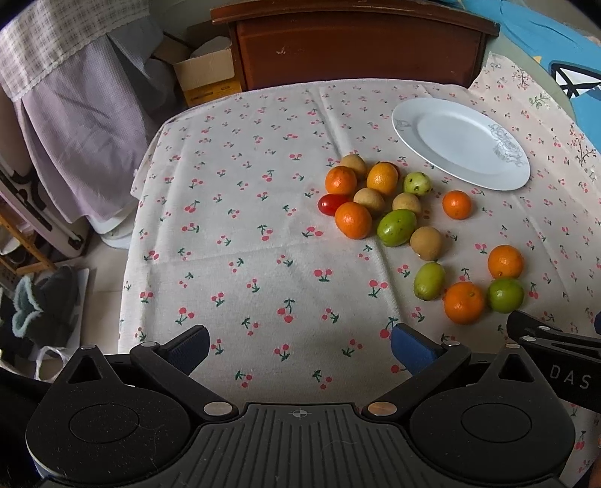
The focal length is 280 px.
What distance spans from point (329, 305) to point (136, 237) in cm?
20.6

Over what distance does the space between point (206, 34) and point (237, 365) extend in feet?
2.763

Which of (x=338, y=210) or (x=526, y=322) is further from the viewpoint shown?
(x=338, y=210)

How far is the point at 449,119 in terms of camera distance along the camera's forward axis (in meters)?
0.334

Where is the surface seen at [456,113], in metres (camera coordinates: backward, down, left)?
(-0.336, -0.223, -0.236)

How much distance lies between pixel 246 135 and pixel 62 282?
0.646 metres

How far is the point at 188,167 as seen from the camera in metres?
0.306

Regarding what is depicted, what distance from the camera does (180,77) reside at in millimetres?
448

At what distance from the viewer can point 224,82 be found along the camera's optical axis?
0.493 metres

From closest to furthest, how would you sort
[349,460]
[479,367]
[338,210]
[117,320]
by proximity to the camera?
[349,460] → [479,367] → [338,210] → [117,320]

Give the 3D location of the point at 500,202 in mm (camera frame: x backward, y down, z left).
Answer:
(-251, -64, -223)

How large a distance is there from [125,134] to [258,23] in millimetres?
337

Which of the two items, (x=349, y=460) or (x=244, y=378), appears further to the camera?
(x=244, y=378)

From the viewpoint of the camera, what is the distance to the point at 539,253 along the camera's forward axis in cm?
21.1

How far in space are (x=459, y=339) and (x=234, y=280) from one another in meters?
0.183

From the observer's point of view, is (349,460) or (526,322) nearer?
(349,460)

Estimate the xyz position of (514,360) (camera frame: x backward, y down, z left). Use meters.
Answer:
(-0.072, 0.035, -0.074)

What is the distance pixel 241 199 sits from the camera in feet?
0.897

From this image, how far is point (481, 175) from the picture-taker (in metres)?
0.265

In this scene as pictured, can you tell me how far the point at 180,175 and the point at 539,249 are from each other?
0.409m

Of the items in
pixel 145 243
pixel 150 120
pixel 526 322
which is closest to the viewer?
pixel 526 322

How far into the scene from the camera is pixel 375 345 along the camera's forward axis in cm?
18.6

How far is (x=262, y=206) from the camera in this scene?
265 millimetres
